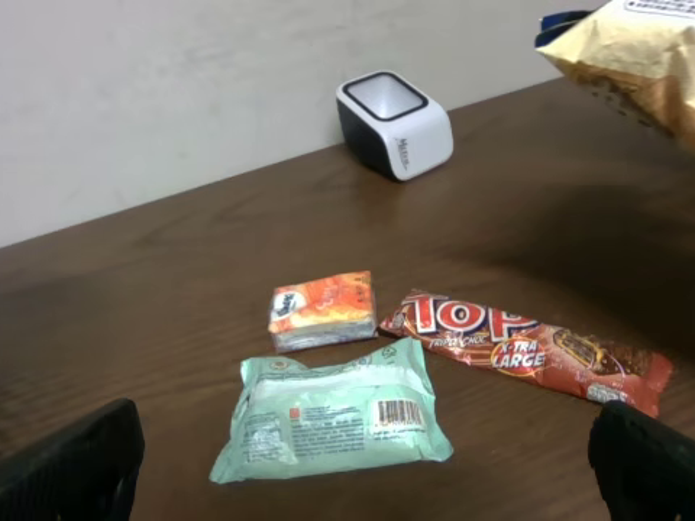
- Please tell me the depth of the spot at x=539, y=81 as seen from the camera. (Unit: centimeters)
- roughly 68 cm
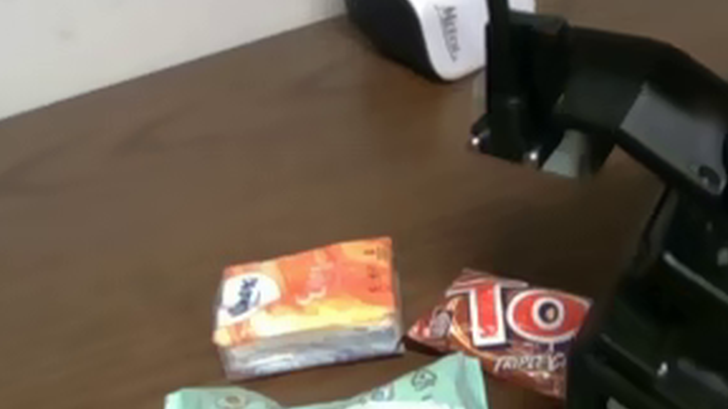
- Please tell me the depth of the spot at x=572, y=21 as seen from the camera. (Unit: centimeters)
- roughly 55 cm
